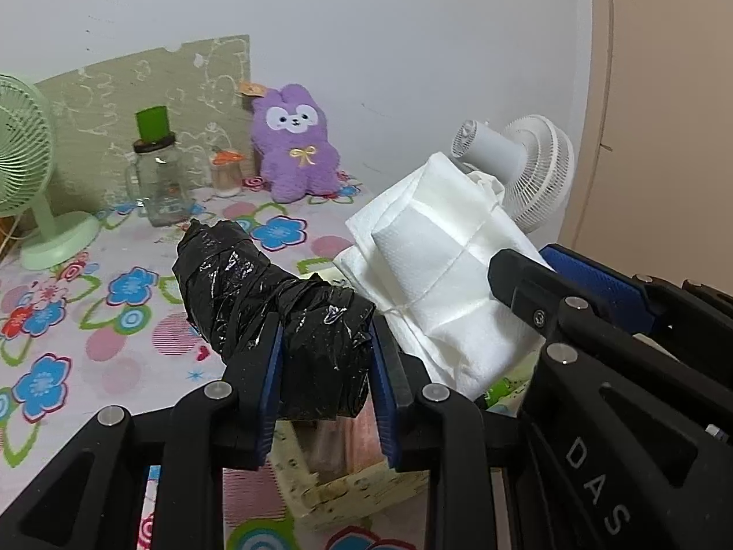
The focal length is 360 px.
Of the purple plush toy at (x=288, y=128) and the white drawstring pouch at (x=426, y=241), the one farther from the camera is the purple plush toy.
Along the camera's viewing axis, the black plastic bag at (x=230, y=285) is 13.2 centimetres out.
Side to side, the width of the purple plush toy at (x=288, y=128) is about 11.9 centimetres.
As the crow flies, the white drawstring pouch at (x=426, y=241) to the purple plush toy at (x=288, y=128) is 49.6 centimetres.
